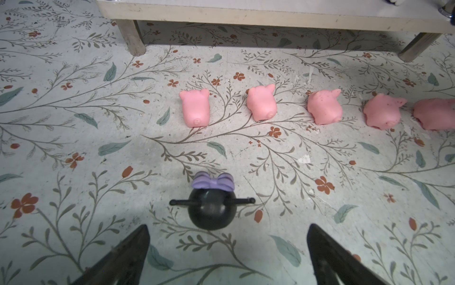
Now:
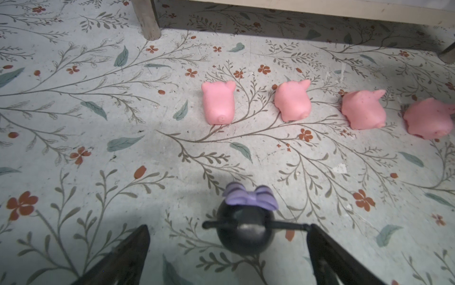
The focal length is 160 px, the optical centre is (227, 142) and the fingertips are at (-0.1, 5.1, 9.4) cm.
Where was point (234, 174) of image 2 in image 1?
[210, 169]
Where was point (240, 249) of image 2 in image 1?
[206, 225]
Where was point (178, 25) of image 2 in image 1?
[161, 41]
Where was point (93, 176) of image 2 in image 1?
[86, 177]
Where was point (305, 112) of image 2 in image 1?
[270, 112]
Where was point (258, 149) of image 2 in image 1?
[232, 146]
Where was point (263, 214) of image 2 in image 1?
[223, 195]
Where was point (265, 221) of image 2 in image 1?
[224, 200]
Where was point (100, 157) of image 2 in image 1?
[92, 160]
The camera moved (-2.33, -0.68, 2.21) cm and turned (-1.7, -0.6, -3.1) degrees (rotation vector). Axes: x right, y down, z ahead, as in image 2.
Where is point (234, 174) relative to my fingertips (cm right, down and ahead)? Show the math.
In image 1: (210, 169)
Lens distortion: small
With the camera's turn undone = (210, 169) rotated by (1.7, 0.6, 3.1) degrees = (210, 163)
Parallax in x = 210 - 234 = -24 px
Pixels from centre = 210 - 227 = -17 px
Depth = (focal length * move right - pixels from centre * move ahead) / parallax = (160 * (-2.33) - (-17) * 2.21) / (-24) = (-372.8 - (-37.57)) / (-24) = -335.23 / (-24) = 14.0 cm
Right of the camera ≈ 0.6 cm
Down from the camera ≈ 2.6 cm
From the fingertips = (right, down, depth) - fingertips = (0.6, 2.6, 14.0) - (-0.1, 5.1, 9.4) = (0.7, -2.5, 4.6) cm
Between the fingers? no
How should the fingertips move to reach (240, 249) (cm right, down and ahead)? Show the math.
In image 1: (206, 225)
Lens distortion: small
With the camera's turn undone = (206, 225) rotated by (1.7, 0.6, 3.1) degrees = (204, 218)
Parallax in x = 204 - 240 = -36 px
Pixels from centre = 204 - 227 = -23 px
Depth = (focal length * move right - pixels from centre * move ahead) / parallax = (160 * (-2.33) - (-23) * 2.21) / (-36) = (-372.8 - (-50.83)) / (-36) = -321.97 / (-36) = 8.9 cm
Right of the camera ≈ 0.7 cm
Down from the camera ≈ 5.6 cm
From the fingertips = (right, down, depth) - fingertips = (0.7, 5.6, 8.9) - (-0.1, 5.1, 9.4) = (0.8, 0.5, -0.5) cm
Between the fingers? yes
